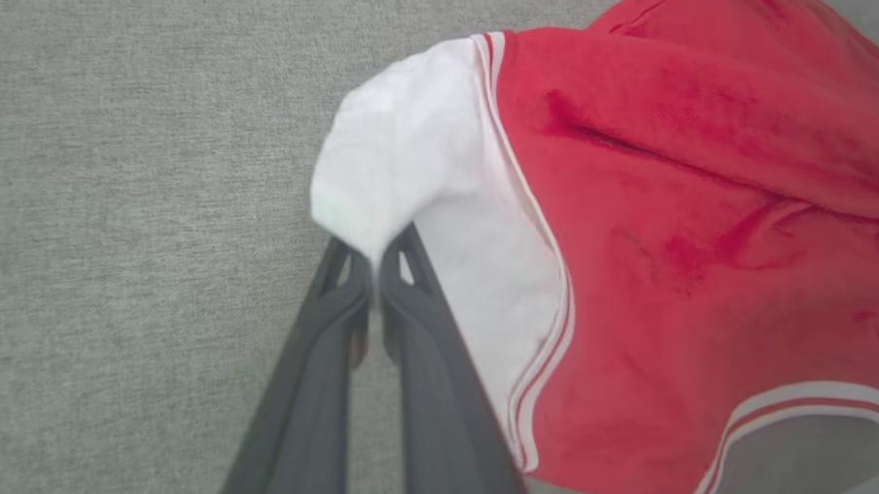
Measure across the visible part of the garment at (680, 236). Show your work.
Actual size: about 19.0 cm
Opposite edges: (589, 27), (763, 426)
Apparent size = sqrt((763 - 589)^2 + (426 - 27)^2) = 435 px
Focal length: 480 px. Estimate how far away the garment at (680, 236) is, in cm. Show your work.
Depth = focal length * actual size / apparent size = 480 * 19.0 / 435 = 21.0 cm
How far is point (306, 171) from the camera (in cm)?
18.0
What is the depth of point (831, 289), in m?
0.204
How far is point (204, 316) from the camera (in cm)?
15.6
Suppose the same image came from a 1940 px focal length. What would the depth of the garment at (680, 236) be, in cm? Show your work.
Depth = focal length * actual size / apparent size = 1940 * 19.0 / 435 = 84.7 cm
